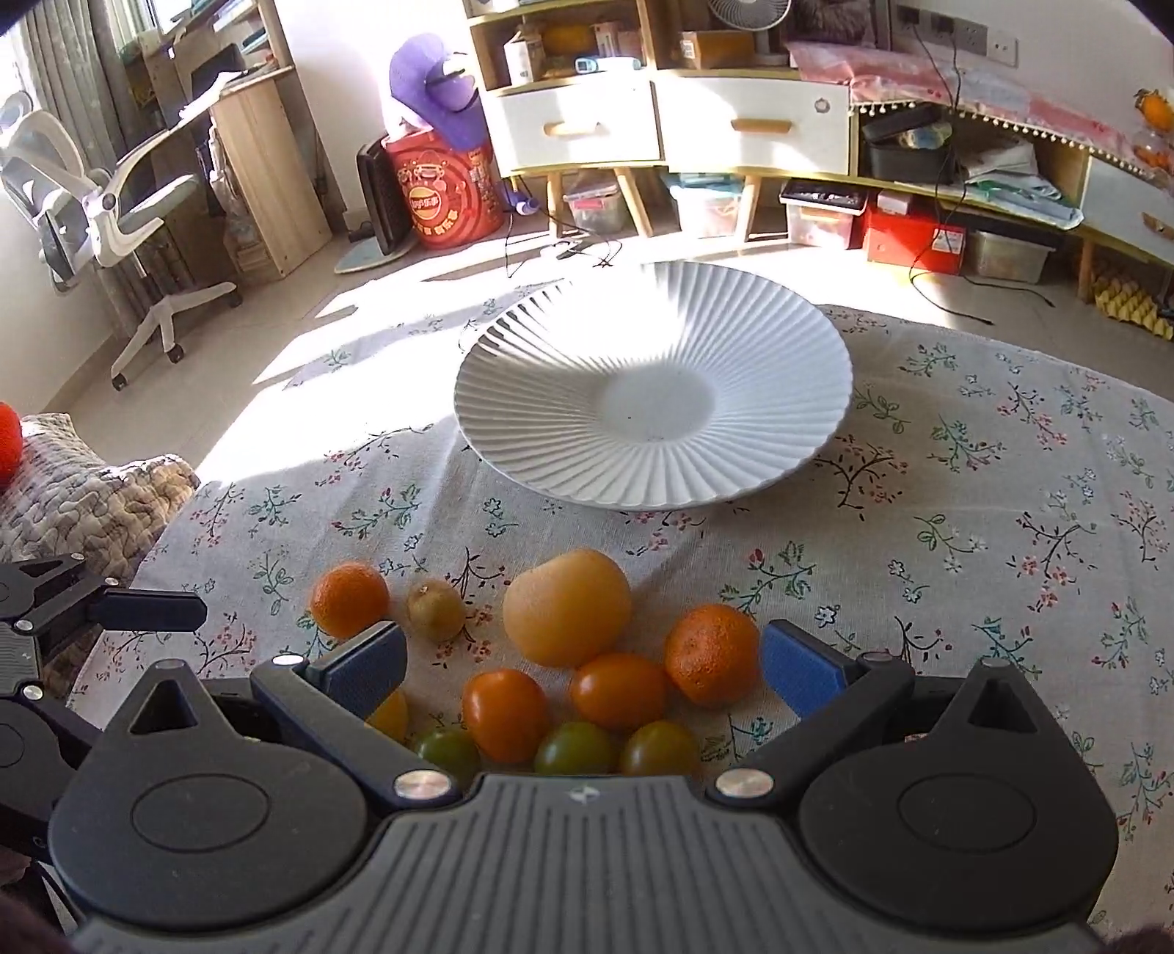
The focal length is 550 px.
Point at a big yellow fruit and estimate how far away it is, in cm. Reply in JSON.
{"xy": [569, 607], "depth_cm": 19.2}
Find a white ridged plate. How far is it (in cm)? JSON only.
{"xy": [666, 385], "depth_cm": 30.8}
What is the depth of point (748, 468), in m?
0.224
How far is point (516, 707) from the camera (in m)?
0.184
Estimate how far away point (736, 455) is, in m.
0.241
